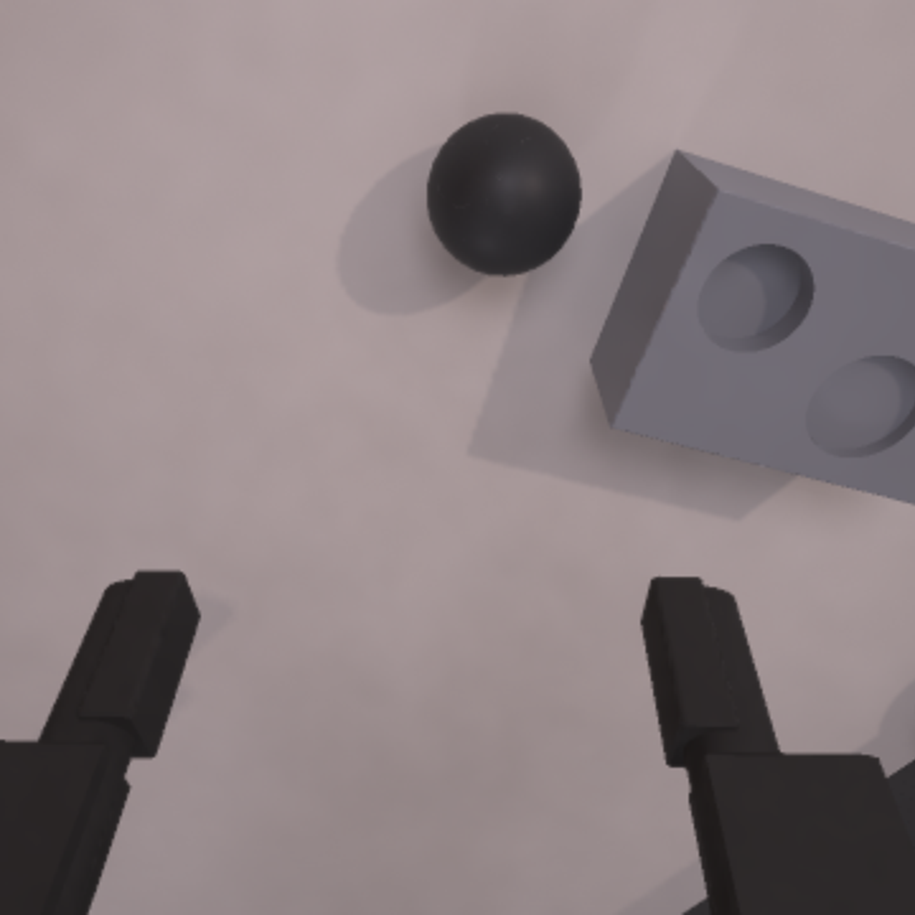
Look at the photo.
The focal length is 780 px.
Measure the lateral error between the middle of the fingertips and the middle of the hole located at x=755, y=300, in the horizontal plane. 3.3 inches
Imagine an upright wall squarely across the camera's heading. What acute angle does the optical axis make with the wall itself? 33°
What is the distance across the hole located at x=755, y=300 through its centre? 1.1 inches
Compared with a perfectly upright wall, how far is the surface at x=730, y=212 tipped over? 90°
